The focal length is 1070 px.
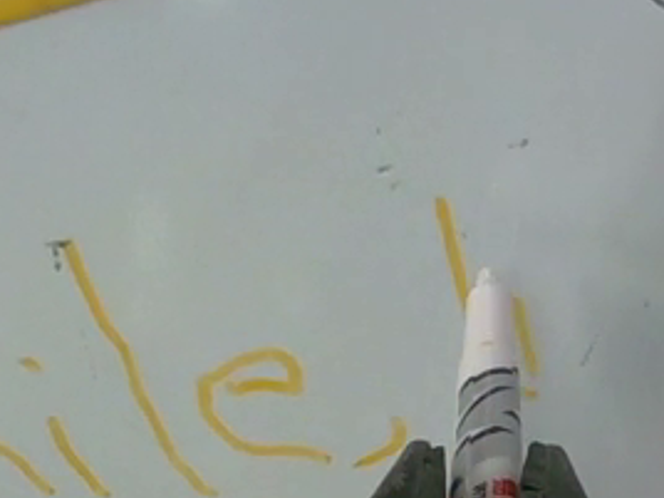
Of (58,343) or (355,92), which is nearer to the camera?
(355,92)

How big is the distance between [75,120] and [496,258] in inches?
3.40

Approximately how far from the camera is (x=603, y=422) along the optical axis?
0.220 meters

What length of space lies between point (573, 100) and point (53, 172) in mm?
104

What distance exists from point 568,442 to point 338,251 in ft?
0.210

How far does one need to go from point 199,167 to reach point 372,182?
0.034 metres

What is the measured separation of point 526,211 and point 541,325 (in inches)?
0.98

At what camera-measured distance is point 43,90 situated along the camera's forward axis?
22.1 cm

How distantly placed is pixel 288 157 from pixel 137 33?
0.116 feet

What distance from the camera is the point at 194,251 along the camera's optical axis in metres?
0.228

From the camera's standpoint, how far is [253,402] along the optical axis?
0.240 m

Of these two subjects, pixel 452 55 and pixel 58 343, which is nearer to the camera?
pixel 452 55

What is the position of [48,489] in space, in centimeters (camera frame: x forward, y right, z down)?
(26.1, -6.5, 5.6)

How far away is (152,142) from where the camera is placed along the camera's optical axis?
0.221 m

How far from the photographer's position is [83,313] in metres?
0.239

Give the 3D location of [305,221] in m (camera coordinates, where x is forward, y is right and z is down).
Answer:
(0.220, -0.004, -0.005)

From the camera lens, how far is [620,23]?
0.191 metres

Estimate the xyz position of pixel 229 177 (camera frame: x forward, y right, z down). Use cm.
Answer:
(22.0, -1.9, -1.4)

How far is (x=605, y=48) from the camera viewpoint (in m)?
0.193

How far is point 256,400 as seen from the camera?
0.240 meters
